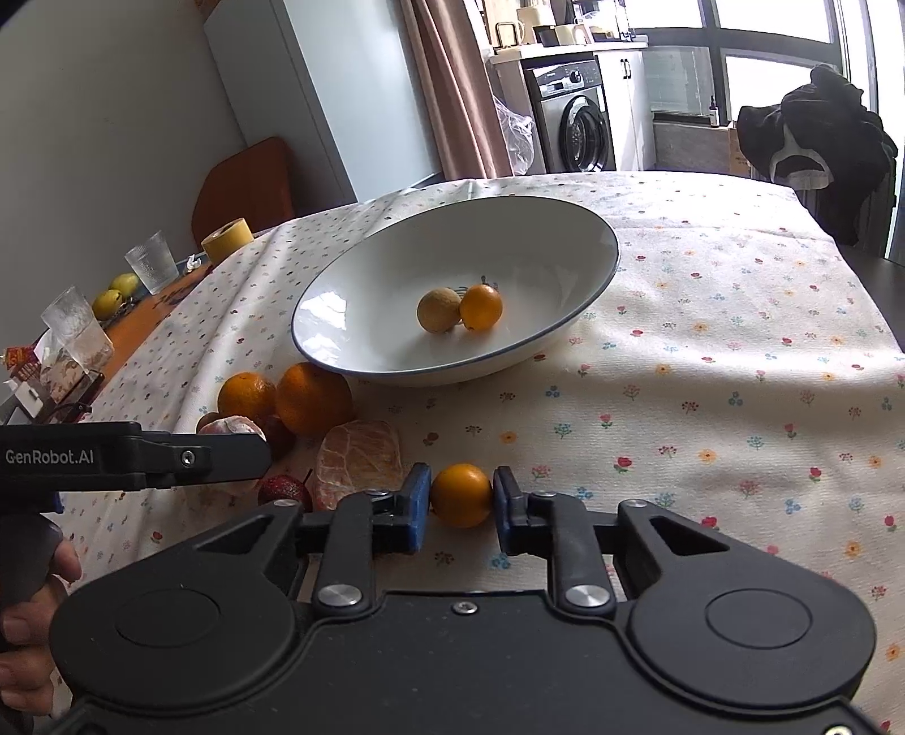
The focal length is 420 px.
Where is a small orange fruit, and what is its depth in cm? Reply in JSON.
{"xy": [460, 491], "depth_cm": 12.5}
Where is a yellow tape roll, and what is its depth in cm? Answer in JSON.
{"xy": [233, 236], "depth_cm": 54.6}
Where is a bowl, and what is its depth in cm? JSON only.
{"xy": [548, 256], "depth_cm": 27.9}
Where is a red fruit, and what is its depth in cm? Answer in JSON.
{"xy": [281, 485], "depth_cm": 17.4}
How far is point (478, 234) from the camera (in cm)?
31.8
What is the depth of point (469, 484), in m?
0.126
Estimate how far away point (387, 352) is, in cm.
25.4
